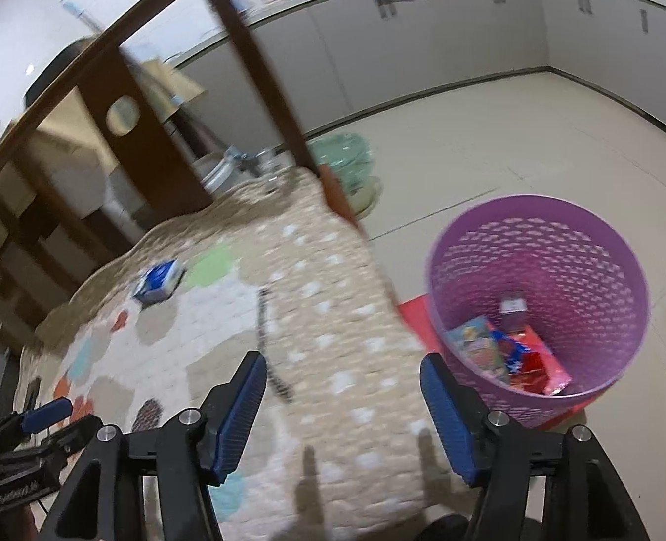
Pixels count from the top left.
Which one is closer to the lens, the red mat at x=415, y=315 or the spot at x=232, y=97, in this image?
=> The red mat at x=415, y=315
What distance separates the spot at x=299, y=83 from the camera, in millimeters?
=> 1319 millimeters
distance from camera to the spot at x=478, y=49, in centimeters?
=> 128 centimeters
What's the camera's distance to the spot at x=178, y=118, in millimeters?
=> 906 millimeters
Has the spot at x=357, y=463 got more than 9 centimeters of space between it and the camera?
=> Yes
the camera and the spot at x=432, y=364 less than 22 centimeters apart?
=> Yes
